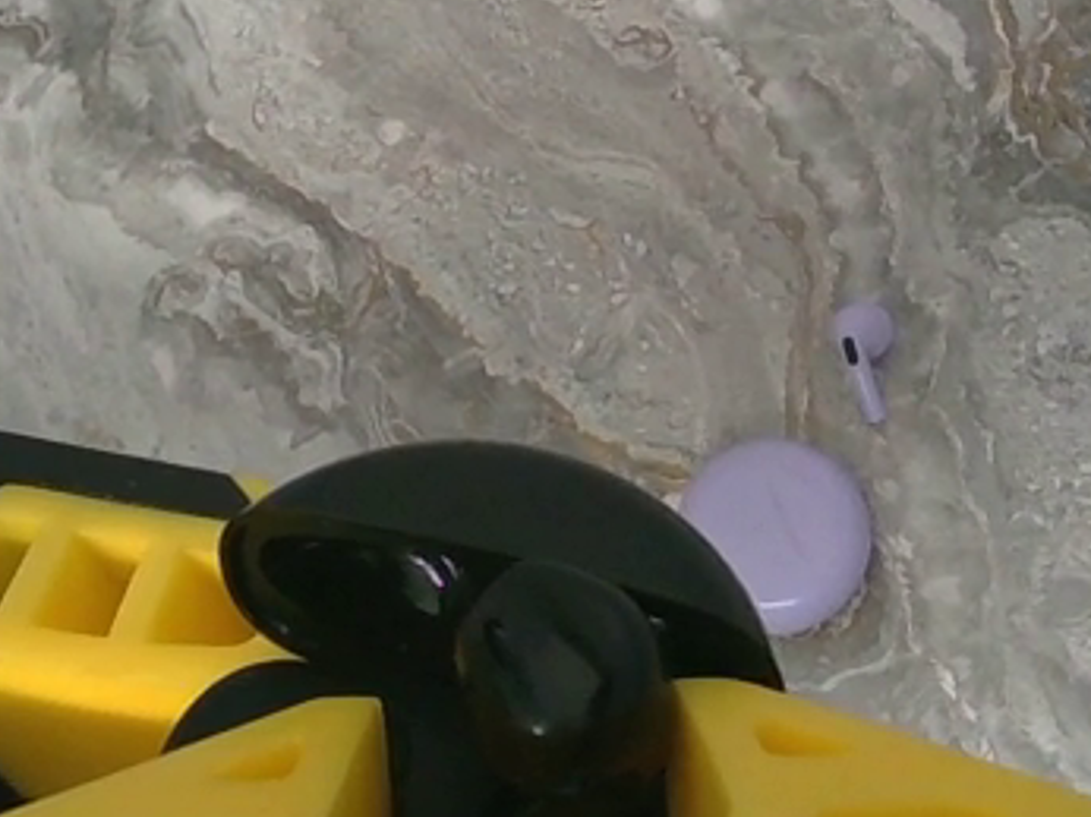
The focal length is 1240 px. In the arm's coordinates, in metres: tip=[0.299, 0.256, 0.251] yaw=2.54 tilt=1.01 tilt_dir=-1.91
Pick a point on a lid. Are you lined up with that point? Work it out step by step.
Lid: pixel (446, 534)
Where the gripper would land if lowered vertically: (526, 744)
Offset right in the picture ≈ -0.002 m
Offset up in the picture ≈ 0.013 m
Picture right, in the arm's axes = (cos(yaw), sin(yaw)) = (cos(2.54), sin(2.54)) = (-0.824, 0.566)
Picture up, in the arm's axes = (-sin(yaw), cos(yaw)) = (-0.566, -0.824)
Move = offset right × picture right + offset up × picture up = -0.002 × (-0.824, 0.566) + 0.013 × (-0.566, -0.824) = (-0.006, -0.012) m
Goal = tip + move = (0.299, 0.256) + (-0.006, -0.012) = (0.293, 0.244) m
Length of the move = √((-0.006)² + (-0.012)²) = 0.013 m
Lined up (within 0.02 m)? 0.013 < 0.02, so yes
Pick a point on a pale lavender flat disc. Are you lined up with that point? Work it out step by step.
Pale lavender flat disc: pixel (783, 534)
Where the gripper would land if lowered vertically: (526, 744)
Offset right in the picture ≈ -0.017 m (measured in the arm's xy plane; from this camera angle, the point appears right of the landing spot)
Offset up in the picture ≈ 0.078 m
Picture right, in the arm's axes = (cos(yaw), sin(yaw)) = (cos(2.54), sin(2.54)) = (-0.824, 0.566)
Picture up, in the arm's axes = (-sin(yaw), cos(yaw)) = (-0.566, -0.824)
Move = offset right × picture right + offset up × picture up = -0.017 × (-0.824, 0.566) + 0.078 × (-0.566, -0.824) = (-0.030, -0.074) m
Goal = tip + move = (0.299, 0.256) + (-0.030, -0.074) = (0.269, 0.182) m
Length of the move = √((-0.030)² + (-0.074)²) = 0.080 m
Lined up (within 0.02 m)? 0.080 ≥ 0.02, so no
